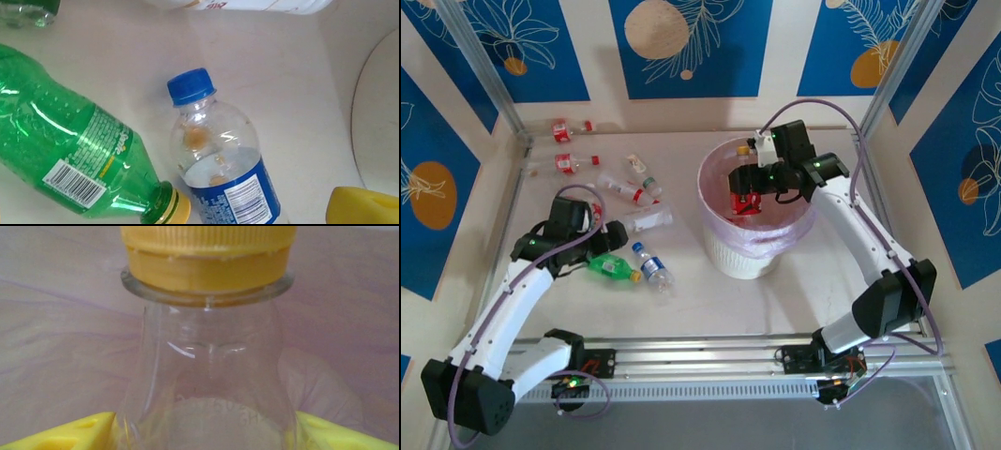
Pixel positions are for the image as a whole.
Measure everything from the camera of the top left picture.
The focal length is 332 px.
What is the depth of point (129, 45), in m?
0.25
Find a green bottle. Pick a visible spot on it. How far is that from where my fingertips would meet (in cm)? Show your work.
Where the fingertips would meet: at (161, 205), depth ~ 9.4 cm
Green bottle: at (46, 141), depth ~ 17.3 cm
Ahead = object depth - fingertip depth = 17.3 - 9.4 = 7.9 cm
Right of the fingertips ~ -5.9 cm
Down from the fingertips ~ -0.3 cm
Total distance = sqrt(ahead**2 + right**2 + down**2) = sqrt(7.9**2 + (-5.9)**2 + (-0.3)**2) = 9.9 cm
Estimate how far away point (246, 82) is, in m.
0.28
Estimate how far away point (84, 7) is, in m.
0.24
